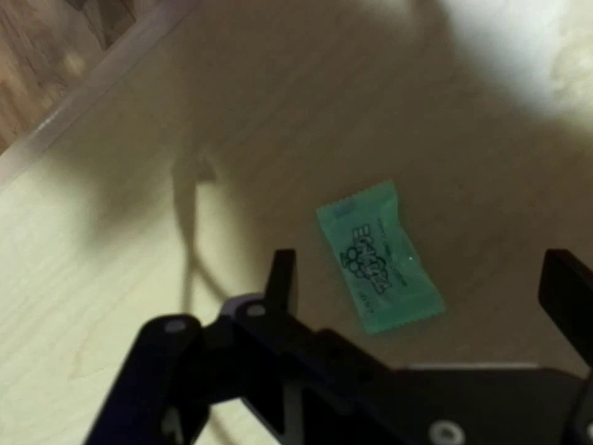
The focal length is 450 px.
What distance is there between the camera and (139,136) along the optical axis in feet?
0.765

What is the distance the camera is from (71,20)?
1.152 meters

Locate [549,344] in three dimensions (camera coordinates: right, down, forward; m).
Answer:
(0.098, 0.047, 0.167)

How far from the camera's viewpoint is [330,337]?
97 mm

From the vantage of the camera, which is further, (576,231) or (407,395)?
(576,231)

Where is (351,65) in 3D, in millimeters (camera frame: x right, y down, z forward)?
(24, -68, 193)

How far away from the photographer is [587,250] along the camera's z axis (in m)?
0.161

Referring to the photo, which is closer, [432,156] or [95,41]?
[432,156]

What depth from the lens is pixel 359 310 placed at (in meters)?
0.195

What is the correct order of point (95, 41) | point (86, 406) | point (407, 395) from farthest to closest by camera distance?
point (95, 41) > point (86, 406) > point (407, 395)

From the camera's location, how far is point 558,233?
165mm

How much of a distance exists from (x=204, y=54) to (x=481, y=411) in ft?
0.639

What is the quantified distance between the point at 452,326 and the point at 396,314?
2.3 centimetres

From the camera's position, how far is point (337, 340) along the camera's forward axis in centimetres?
9.5

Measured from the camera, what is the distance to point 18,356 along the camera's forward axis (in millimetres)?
268

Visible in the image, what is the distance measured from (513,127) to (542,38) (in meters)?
0.034

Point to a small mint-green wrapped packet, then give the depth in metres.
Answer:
[382, 262], 0.189 metres

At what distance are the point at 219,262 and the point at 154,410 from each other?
0.137 metres
